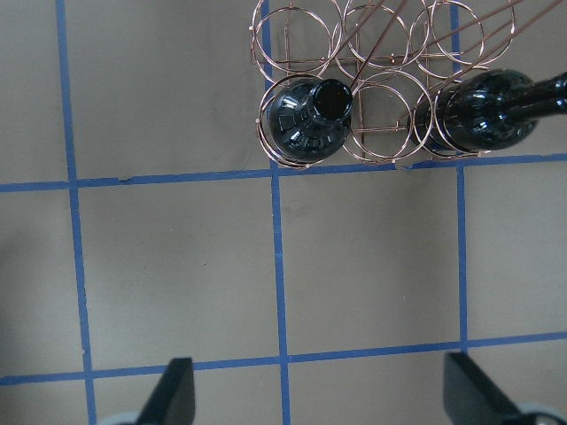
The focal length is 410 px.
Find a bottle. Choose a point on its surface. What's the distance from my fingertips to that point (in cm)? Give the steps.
Where the fingertips would meet: pixel (316, 363), depth ≈ 16.0 cm
Bottle: pixel (310, 111), depth ≈ 26.5 cm
Forward = object depth - fingertip depth = 26.5 - 16.0 = 10.5 cm
Right of the fingertips ≈ 0.3 cm
Down from the fingertips ≈ -12.4 cm
Total distance = √(forward² + right² + down²) = √(10.5² + 0.3² + (-12.4)²) = 16.3 cm
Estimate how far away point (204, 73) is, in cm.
50.0
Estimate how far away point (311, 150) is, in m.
0.345
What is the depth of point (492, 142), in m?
0.365
